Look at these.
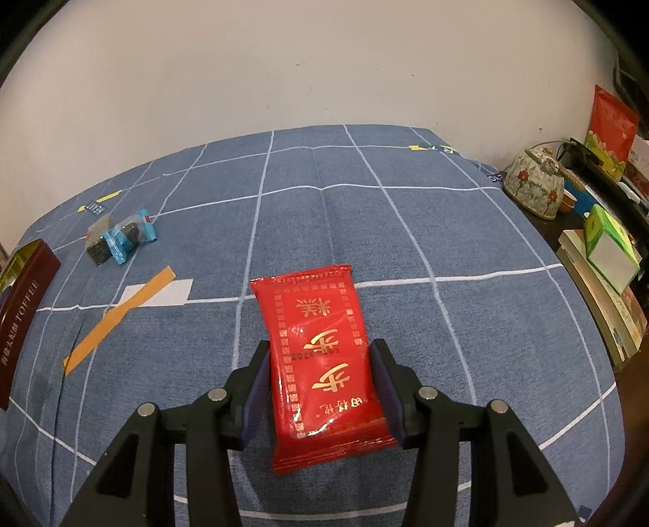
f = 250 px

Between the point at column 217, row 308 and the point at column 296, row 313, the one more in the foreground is the point at column 296, row 313.
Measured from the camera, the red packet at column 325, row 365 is 109mm away.
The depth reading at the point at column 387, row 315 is 140mm.
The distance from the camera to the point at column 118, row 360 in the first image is 123mm.
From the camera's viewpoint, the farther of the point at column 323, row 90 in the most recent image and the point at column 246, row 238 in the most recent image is the point at column 323, row 90 in the most recent image.
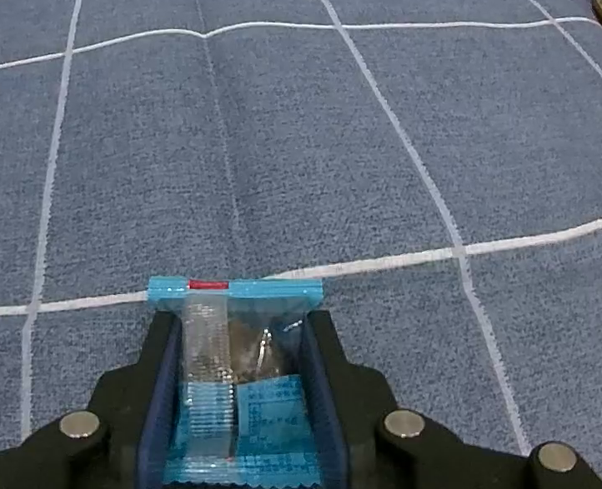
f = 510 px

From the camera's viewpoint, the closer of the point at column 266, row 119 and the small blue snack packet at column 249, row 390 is the small blue snack packet at column 249, row 390.
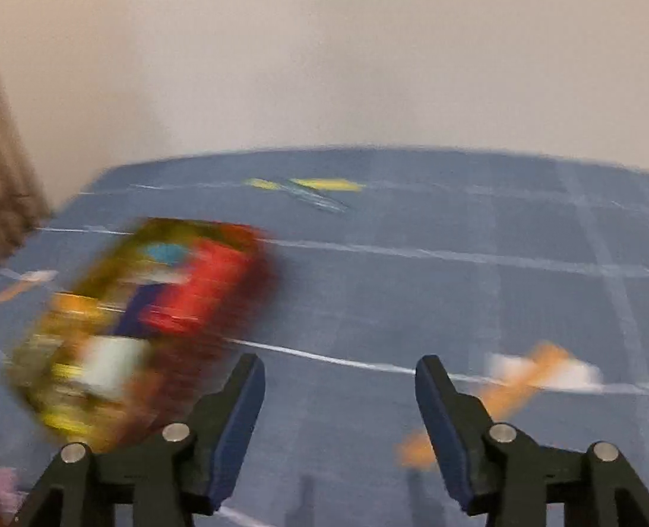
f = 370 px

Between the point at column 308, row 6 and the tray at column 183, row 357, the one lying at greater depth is the point at column 308, row 6.
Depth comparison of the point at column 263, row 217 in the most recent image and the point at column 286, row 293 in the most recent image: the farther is the point at column 263, row 217 in the most recent image.
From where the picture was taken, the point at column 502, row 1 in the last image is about 331mm away.
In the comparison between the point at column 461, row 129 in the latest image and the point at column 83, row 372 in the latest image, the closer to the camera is the point at column 83, row 372 in the latest image.
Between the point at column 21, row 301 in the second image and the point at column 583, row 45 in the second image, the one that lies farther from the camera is the point at column 583, row 45 in the second image.
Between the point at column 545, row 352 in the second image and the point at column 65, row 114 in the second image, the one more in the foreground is the point at column 545, row 352 in the second image.
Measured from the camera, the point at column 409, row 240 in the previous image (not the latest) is 153mm away.
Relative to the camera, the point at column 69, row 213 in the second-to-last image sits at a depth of 149mm.
